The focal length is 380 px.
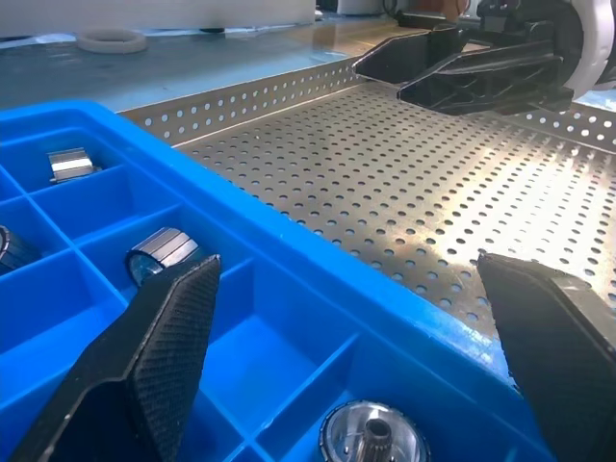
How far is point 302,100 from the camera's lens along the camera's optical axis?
1.446 ft

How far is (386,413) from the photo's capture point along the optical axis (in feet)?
0.414

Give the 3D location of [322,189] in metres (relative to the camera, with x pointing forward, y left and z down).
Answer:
(0.296, -0.013, -0.033)

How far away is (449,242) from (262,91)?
248 mm

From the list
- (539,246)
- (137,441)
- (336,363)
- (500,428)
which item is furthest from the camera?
(539,246)

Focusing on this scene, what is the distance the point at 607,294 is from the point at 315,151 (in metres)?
0.239

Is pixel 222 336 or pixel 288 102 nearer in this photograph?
pixel 222 336

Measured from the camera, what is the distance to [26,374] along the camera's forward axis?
0.150 metres

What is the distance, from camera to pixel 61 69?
47.8 cm

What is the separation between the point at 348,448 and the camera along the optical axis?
11.9 centimetres

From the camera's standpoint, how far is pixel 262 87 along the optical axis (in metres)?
0.385

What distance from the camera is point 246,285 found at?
0.170m

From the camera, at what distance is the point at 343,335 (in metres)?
0.143

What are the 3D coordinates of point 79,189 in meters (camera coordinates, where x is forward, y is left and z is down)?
(0.201, 0.122, -0.023)

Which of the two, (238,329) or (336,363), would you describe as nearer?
(336,363)

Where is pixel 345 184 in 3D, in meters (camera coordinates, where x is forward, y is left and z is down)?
(0.302, -0.031, -0.038)

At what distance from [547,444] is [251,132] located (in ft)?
1.125

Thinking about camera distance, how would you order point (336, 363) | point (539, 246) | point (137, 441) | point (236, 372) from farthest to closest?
point (539, 246) > point (236, 372) > point (336, 363) > point (137, 441)

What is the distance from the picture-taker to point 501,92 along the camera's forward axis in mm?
182

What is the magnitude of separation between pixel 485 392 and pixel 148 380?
0.092 metres

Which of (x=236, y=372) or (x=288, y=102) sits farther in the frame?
(x=288, y=102)

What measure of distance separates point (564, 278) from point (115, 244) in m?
0.173

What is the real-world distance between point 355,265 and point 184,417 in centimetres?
8.4
